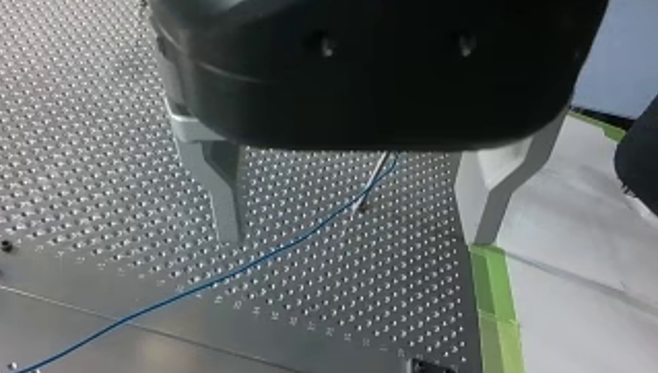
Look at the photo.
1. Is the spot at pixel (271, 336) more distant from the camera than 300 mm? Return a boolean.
true
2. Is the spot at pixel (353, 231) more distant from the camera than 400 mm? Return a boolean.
true
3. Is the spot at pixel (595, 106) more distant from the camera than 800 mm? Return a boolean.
true
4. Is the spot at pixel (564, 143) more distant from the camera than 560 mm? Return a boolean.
true
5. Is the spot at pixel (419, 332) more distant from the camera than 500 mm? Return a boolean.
true
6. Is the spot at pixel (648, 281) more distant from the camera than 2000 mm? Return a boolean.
false
